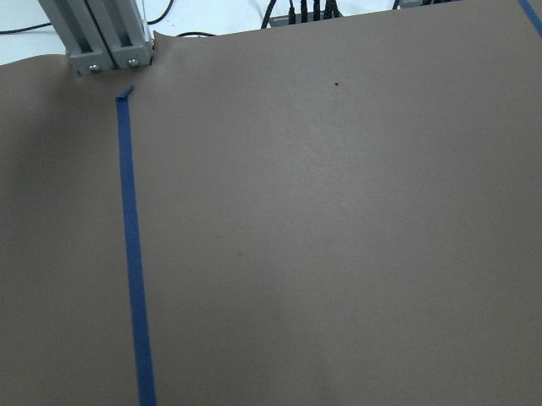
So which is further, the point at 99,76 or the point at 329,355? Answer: The point at 99,76
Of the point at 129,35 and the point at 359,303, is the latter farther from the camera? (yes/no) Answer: No
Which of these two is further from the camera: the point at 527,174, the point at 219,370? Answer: The point at 527,174
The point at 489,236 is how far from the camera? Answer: 0.288 metres
